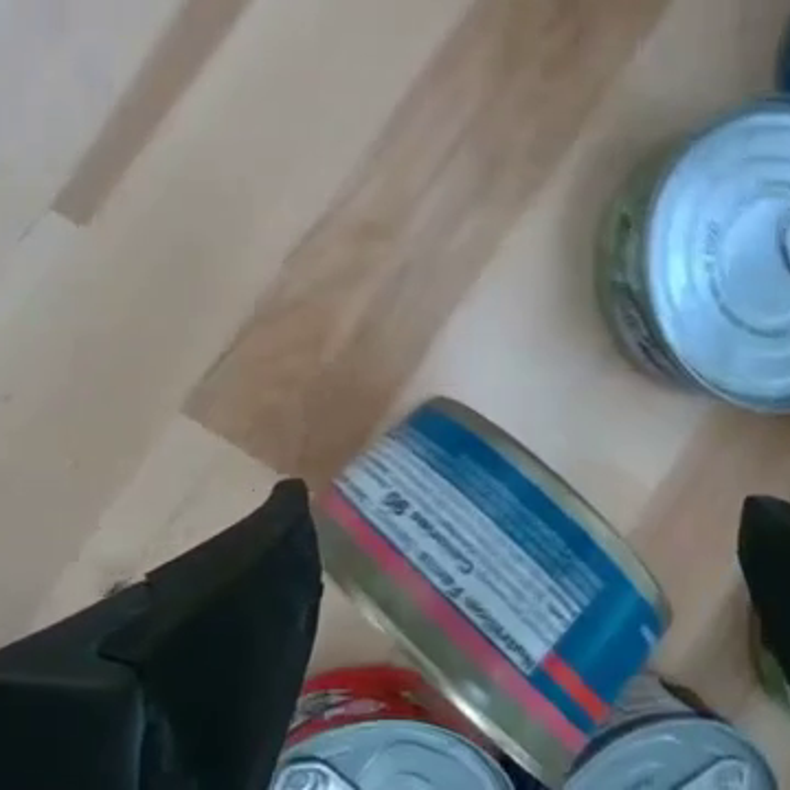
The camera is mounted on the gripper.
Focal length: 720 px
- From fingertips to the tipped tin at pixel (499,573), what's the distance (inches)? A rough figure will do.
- 1 inch from the fingertips.
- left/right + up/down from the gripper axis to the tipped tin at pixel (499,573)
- It's 0.6 cm left and 2.1 cm down in the gripper's frame.
